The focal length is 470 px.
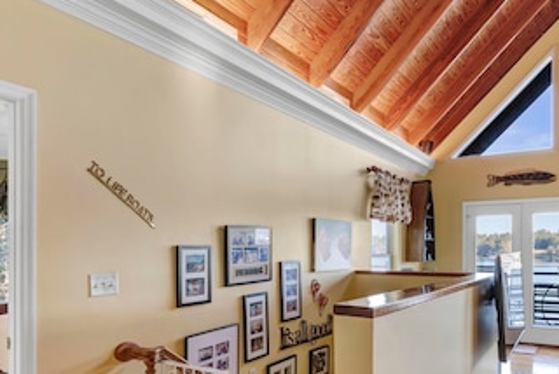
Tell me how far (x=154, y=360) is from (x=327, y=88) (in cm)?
345

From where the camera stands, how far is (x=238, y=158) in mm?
3591

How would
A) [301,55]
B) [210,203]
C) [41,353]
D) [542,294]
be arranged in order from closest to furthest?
[41,353] < [210,203] < [301,55] < [542,294]

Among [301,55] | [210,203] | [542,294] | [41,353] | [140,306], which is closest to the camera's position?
[41,353]

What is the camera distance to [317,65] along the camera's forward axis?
14.9ft

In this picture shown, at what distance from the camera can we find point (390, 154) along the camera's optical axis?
20.0ft

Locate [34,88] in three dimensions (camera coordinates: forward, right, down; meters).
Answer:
(2.36, -1.13, -0.44)

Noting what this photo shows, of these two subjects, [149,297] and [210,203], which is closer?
[149,297]

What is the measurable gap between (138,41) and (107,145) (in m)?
0.67

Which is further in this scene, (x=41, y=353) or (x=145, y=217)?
(x=145, y=217)

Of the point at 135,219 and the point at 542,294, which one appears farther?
the point at 542,294

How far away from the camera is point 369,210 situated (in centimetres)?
553

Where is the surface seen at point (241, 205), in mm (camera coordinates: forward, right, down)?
(3578, -274, 160)

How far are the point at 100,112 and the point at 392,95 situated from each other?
3995 millimetres

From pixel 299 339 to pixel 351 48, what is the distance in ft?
9.06

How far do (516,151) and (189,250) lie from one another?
17.4ft

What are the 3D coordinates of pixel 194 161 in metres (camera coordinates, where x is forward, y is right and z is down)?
(3.19, -0.55, -0.14)

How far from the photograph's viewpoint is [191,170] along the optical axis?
315cm

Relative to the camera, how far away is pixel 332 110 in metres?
4.62

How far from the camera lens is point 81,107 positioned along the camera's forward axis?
2.54 m

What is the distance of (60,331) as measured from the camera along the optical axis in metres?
2.28

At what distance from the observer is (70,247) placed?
2.39 m

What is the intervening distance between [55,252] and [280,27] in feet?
9.02
